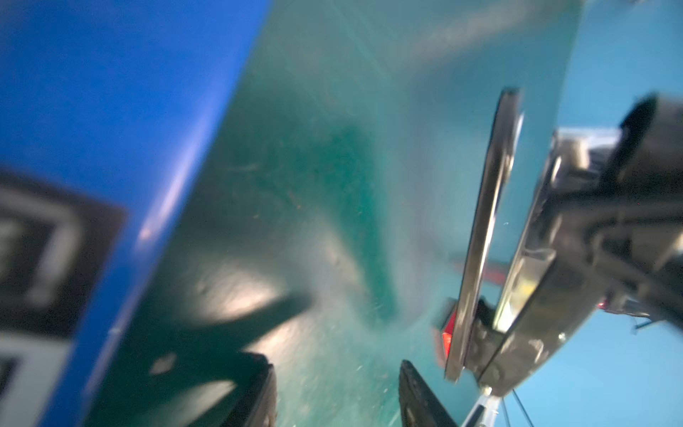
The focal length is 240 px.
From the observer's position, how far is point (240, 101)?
0.233ft

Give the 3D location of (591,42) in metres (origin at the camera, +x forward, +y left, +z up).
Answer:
(0.424, -0.449, 0.315)

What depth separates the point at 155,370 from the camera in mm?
68

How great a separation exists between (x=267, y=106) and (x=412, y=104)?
88mm

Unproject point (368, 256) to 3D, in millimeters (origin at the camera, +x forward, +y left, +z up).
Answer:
(128, -17, -12)

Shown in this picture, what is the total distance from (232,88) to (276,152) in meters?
0.021

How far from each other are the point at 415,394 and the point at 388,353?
9.4cm

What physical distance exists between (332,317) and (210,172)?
0.081 metres

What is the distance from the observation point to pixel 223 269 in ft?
0.251

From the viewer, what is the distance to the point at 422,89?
13.4 centimetres

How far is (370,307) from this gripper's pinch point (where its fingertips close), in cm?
5.0

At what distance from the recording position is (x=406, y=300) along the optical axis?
6.59 inches

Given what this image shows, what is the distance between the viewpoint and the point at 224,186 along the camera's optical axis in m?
0.072

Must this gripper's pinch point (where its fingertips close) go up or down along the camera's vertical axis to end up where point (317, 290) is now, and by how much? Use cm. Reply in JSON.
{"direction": "up", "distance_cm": 2.7}

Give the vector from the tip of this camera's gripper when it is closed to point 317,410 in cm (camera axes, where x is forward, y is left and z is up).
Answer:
(2.8, 0.9, -3.3)

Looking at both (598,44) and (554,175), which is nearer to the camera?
(554,175)

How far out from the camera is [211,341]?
0.078 metres

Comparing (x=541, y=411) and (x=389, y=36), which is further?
(x=541, y=411)

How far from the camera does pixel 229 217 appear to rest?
75 mm

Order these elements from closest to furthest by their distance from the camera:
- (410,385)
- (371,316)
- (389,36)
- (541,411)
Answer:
(410,385)
(389,36)
(371,316)
(541,411)

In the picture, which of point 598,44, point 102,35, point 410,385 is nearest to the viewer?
point 102,35

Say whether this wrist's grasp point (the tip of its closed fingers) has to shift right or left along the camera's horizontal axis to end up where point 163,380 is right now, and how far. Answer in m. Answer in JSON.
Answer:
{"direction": "left", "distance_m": 0.050}

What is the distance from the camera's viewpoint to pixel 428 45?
13.1 cm

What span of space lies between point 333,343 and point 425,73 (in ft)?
0.477

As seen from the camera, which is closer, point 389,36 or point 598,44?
point 389,36

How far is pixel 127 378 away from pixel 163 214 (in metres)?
0.042

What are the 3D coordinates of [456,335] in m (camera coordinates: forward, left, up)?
(0.126, -0.063, -0.050)
